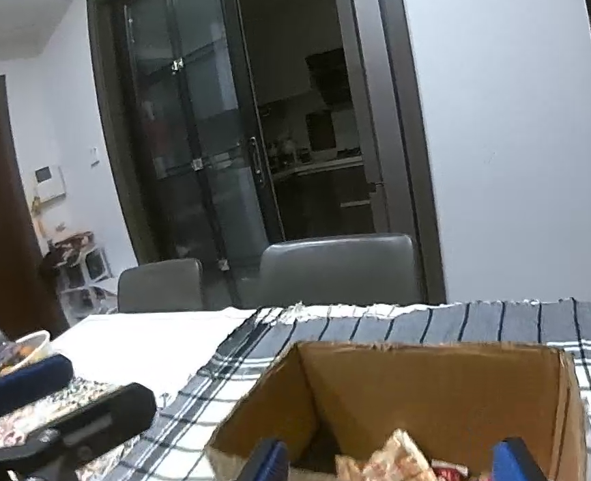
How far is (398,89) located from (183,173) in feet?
3.679

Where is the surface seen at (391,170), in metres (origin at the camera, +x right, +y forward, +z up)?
(0.361, 1.603, 0.279)

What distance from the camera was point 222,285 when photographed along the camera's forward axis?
2.123 metres

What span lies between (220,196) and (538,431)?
1.806 meters

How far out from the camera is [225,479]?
244mm

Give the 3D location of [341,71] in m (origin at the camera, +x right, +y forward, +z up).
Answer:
(0.337, 3.567, 1.529)

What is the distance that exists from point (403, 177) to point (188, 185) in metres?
1.051

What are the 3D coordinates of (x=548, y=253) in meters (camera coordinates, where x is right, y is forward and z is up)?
(0.848, 1.248, -0.013)

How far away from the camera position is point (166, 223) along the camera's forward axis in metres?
2.173

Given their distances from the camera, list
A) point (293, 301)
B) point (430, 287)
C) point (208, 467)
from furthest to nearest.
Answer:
point (430, 287), point (293, 301), point (208, 467)

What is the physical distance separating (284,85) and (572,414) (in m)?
3.967

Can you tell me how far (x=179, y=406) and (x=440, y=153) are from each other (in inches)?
44.50

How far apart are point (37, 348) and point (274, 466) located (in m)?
1.010

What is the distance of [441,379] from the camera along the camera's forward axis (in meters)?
0.303

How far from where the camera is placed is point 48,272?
7.253ft

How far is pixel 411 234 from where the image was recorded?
1569 mm

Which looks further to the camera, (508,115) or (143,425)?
(508,115)

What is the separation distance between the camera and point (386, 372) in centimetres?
32.6

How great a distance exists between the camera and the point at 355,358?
337 mm

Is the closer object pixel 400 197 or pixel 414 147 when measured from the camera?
pixel 414 147

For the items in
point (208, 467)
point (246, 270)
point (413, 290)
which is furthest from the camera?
point (246, 270)

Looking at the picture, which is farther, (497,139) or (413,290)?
(497,139)

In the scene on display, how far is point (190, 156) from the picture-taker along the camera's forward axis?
1.963 metres
